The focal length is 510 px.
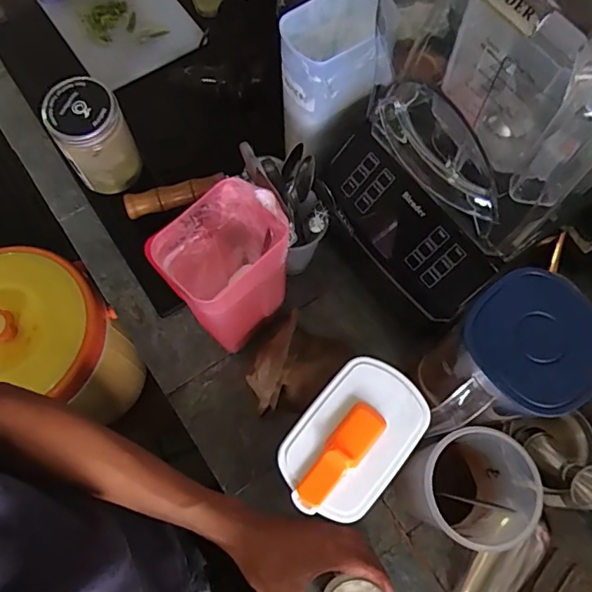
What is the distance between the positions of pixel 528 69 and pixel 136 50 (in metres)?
0.587

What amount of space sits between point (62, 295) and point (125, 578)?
1.725ft

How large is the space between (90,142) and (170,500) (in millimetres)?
422

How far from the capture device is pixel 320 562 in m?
0.501

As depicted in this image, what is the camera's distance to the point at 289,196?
0.576 meters

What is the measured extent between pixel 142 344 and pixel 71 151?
0.845ft

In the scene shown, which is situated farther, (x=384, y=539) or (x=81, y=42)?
(x=81, y=42)

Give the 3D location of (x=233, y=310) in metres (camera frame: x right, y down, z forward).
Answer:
(-0.072, 0.017, 0.590)

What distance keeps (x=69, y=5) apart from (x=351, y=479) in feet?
2.805

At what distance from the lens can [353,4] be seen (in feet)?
1.903

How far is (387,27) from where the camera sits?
0.523 meters

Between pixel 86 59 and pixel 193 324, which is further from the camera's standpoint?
pixel 86 59

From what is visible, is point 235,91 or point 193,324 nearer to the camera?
point 193,324

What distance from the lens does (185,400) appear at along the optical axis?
648mm

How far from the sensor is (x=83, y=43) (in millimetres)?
788

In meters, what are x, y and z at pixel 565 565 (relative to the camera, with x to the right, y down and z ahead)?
(0.310, 0.310, 0.588)

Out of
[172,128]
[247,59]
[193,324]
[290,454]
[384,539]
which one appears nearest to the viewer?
[290,454]

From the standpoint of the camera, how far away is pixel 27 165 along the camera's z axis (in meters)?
0.762

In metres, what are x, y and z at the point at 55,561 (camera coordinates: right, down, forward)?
(-0.176, 0.195, 0.376)

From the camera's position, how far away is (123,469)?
495 millimetres

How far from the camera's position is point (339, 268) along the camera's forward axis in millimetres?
717

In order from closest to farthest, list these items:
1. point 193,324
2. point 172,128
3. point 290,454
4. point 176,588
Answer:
1. point 290,454
2. point 176,588
3. point 193,324
4. point 172,128

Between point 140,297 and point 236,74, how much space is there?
0.355m
